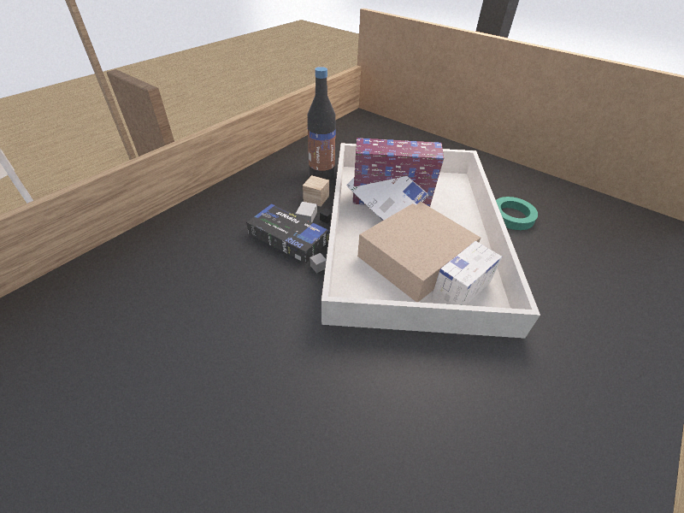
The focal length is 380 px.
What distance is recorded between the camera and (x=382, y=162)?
0.917 metres

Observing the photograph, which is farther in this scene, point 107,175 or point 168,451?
point 107,175

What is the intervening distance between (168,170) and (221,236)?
0.217 meters

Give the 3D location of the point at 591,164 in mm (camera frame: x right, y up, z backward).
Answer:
(719, 265, -1092)

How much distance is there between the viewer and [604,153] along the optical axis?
105.6cm

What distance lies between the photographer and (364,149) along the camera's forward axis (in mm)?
912

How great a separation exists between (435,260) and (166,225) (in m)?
0.662

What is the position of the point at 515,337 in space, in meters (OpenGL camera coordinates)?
(0.339, -0.158, -0.742)

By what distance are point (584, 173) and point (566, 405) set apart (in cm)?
76.1

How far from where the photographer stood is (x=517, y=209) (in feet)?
3.414

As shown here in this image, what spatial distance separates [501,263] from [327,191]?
0.481m

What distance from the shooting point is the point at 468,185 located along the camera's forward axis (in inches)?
43.96

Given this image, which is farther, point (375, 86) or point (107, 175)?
point (375, 86)

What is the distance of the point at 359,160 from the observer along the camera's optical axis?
36.12 inches

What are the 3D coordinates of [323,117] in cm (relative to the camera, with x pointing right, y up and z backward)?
(-4.7, 35.8, -97.5)

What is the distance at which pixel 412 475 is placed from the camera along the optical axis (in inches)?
22.13

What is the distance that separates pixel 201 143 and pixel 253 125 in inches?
7.08

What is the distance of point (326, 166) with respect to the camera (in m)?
1.073

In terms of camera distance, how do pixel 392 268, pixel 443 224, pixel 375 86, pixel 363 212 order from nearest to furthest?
1. pixel 392 268
2. pixel 443 224
3. pixel 363 212
4. pixel 375 86

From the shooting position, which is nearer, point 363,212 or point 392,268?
point 392,268

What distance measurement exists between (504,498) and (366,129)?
3.784 feet

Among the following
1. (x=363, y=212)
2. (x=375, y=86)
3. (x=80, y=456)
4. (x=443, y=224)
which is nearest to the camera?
(x=80, y=456)

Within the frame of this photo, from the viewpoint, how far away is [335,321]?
73.9 cm
